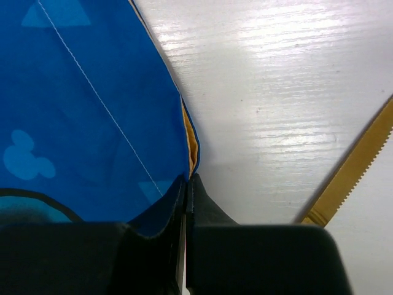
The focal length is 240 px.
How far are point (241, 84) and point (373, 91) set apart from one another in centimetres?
7.0

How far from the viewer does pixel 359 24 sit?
0.12m

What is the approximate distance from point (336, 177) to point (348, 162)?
0.037ft

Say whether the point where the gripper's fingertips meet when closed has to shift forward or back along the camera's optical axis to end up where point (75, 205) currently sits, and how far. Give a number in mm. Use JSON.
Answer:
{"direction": "forward", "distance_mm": 21}

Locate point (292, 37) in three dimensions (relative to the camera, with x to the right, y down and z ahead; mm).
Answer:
(48, -57, 123)

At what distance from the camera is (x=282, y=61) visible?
127mm

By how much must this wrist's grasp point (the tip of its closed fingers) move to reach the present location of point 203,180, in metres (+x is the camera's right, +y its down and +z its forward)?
(0.009, 0.001, 0.004)

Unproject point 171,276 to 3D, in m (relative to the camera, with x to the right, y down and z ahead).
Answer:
(-0.007, 0.033, 0.062)

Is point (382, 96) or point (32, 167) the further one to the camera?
point (32, 167)

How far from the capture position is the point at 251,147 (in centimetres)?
14.3

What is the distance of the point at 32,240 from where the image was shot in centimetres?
3.3

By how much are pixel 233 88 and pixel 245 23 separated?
0.03 metres

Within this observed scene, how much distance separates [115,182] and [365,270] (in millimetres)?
179

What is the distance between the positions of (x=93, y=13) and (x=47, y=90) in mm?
53

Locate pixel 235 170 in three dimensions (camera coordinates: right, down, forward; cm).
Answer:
(2.3, 1.3, 14.9)

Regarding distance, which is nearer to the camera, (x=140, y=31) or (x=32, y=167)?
(x=140, y=31)

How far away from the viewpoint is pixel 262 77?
0.13 m

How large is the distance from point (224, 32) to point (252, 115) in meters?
0.05

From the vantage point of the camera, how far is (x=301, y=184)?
0.15 meters

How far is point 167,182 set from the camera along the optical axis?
157 mm

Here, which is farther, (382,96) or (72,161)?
(72,161)

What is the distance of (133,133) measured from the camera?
14.7 centimetres

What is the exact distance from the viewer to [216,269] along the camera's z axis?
0.100ft

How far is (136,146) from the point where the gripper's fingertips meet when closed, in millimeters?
39

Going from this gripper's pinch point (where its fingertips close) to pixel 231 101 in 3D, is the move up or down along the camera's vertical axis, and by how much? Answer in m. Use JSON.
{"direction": "up", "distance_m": 0.046}
